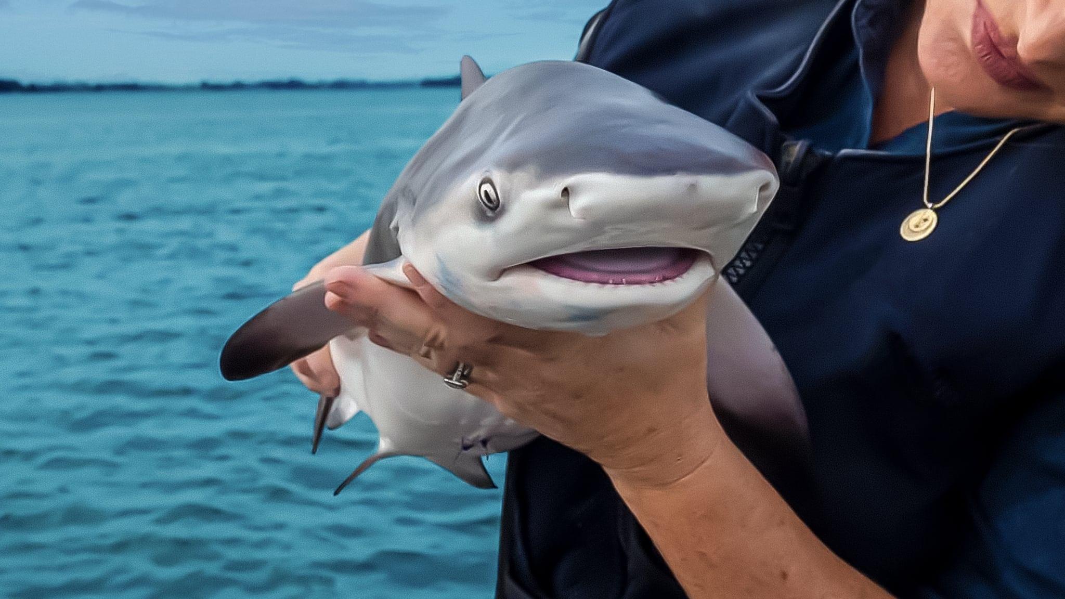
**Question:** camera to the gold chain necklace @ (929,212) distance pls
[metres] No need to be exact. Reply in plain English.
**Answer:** Approximately 0.79 metres.

